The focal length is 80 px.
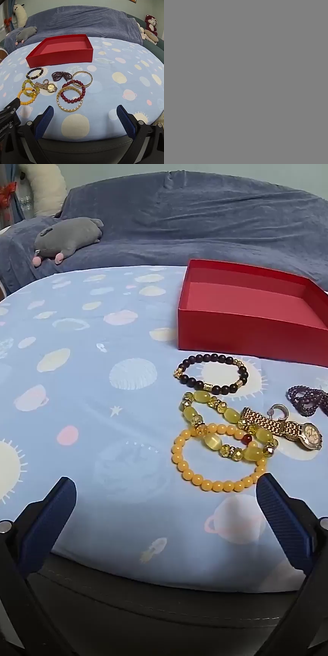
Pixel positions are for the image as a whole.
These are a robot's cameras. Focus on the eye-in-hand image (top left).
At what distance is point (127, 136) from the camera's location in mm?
103

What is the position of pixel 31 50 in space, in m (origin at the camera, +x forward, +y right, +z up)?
(0.385, -0.313, 0.196)

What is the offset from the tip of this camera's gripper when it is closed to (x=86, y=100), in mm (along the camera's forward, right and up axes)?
(36, 2, 2)

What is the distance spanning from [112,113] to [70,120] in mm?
84

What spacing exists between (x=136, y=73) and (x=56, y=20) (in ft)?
4.737

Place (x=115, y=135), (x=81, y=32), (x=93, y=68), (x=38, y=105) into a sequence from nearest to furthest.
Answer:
(x=115, y=135) → (x=38, y=105) → (x=93, y=68) → (x=81, y=32)

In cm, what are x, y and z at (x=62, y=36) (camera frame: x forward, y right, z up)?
(38.1, -11.6, 26.1)

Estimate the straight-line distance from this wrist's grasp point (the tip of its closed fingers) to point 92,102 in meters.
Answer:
0.035

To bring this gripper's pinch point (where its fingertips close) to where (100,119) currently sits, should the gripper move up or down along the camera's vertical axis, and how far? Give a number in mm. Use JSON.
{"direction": "down", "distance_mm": 30}

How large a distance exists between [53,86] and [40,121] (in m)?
0.120

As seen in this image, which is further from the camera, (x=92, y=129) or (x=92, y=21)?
(x=92, y=21)

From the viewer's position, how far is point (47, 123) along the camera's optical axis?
0.086 metres

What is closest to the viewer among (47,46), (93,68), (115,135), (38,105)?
(115,135)

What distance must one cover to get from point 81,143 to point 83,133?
0.76 inches

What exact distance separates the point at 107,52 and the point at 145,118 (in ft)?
0.990

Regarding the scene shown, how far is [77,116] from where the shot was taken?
13.9cm

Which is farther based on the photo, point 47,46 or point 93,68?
point 47,46

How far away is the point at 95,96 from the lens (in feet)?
0.557

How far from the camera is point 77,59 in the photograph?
0.817ft

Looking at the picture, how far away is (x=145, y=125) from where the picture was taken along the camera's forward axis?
1.97 inches

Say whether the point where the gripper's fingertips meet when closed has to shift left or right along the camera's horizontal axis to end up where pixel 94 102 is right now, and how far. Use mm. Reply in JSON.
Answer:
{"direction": "right", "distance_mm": 19}

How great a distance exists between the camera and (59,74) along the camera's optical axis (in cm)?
21.3

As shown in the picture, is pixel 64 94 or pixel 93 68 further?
pixel 93 68

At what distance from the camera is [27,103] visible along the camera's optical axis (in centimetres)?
15.2

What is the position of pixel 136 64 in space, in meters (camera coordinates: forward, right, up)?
(0.270, 0.234, 0.079)

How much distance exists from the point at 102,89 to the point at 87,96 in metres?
0.044

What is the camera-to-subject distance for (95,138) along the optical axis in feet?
0.364
